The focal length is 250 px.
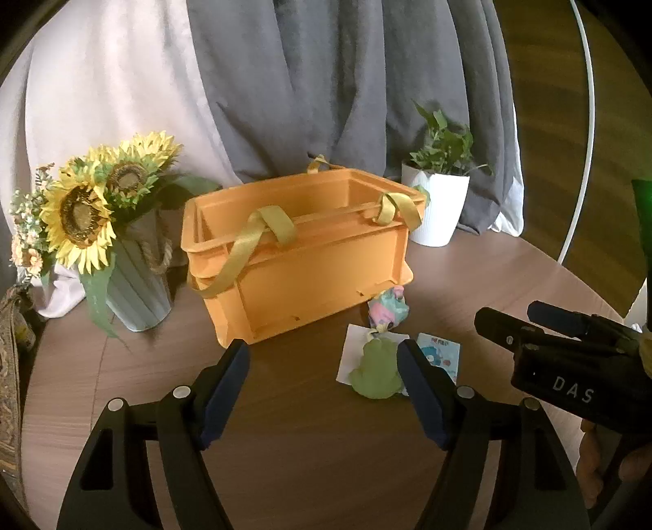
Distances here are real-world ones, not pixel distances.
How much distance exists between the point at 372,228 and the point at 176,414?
25.3cm

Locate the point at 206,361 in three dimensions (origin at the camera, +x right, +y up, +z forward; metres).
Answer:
(-0.138, -0.100, 0.264)

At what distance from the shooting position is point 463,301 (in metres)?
0.334

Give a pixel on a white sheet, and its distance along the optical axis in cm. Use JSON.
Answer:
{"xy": [354, 346], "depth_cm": 27.6}

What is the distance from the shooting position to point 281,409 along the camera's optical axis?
0.716ft

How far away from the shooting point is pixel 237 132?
40.1cm

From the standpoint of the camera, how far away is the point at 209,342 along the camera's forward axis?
0.288 m

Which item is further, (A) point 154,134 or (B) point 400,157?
(B) point 400,157

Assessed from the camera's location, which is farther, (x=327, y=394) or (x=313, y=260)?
(x=313, y=260)

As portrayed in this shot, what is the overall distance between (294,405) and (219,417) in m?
0.167

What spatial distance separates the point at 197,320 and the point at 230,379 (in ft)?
0.889

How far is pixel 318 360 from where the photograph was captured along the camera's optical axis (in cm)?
26.8

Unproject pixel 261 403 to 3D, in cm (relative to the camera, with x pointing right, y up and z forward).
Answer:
(-6.2, -12.6, 22.4)

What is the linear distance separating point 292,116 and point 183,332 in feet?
1.260

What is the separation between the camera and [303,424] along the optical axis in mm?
206

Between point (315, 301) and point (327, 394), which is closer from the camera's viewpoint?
point (327, 394)

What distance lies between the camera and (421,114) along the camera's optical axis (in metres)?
0.377

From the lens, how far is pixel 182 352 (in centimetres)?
27.3
